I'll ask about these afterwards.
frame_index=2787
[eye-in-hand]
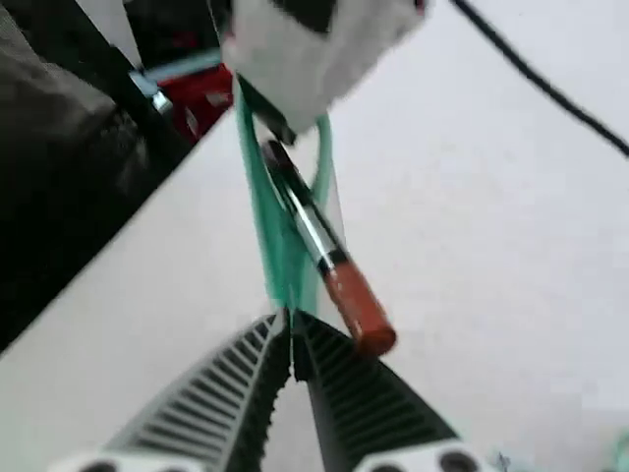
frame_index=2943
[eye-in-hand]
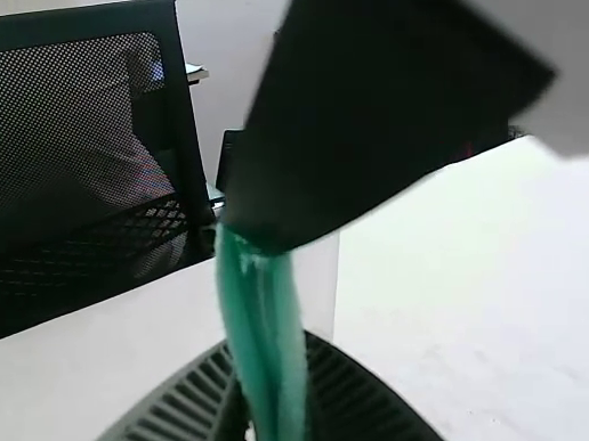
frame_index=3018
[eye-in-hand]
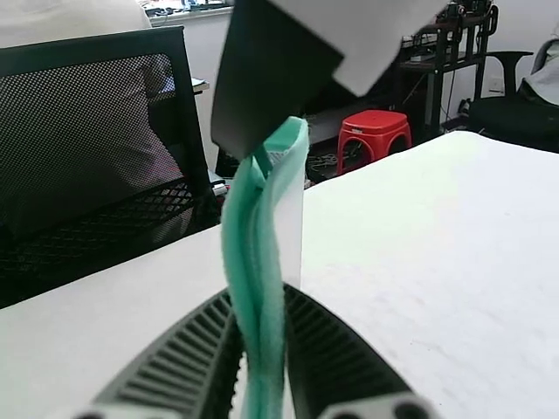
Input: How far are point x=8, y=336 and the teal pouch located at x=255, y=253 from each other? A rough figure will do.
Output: Approx. 402 millimetres
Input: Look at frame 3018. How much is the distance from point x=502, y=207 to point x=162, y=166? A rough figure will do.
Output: Approx. 599 millimetres
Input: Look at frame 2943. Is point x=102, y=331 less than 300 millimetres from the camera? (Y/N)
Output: N
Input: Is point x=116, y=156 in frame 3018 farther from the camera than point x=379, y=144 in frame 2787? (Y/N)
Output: Y
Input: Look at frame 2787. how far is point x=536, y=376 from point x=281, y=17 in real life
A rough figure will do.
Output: Approx. 276 millimetres
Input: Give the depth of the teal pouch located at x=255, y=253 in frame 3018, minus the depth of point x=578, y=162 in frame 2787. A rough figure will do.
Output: -246 millimetres
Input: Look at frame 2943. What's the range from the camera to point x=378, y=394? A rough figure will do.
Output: Approx. 106 millimetres
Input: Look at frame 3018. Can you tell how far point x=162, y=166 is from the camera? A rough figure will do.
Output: Approx. 791 millimetres
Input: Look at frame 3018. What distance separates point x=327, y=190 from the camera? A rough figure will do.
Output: Approx. 577 millimetres
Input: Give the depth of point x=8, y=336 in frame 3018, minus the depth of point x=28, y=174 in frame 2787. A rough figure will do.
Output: -300 millimetres
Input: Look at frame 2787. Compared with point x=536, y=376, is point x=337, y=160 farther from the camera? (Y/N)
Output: Y
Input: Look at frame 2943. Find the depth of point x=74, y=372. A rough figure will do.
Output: Approx. 408 millimetres
